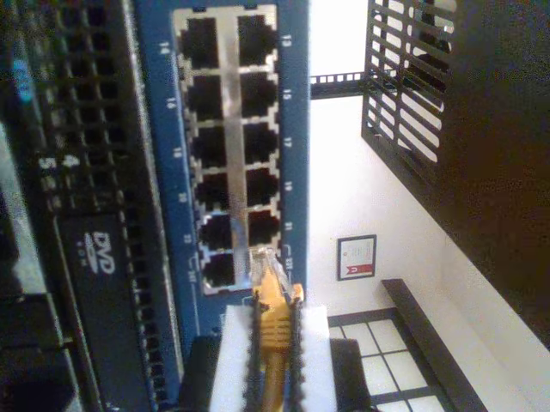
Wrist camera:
From where this photo was taken, how far away is the surface at [494, 284] (millimetres)? Answer: 351 mm
From where this photo was taken, how far away is the surface at [299, 86] (millimetres)? Answer: 142 mm
From where this photo was taken, how far away is the surface at [163, 31] (millimetres)? Answer: 128 mm
From where this photo was taken, how far away is the surface at [137, 63] (millimetres)? Answer: 125 mm
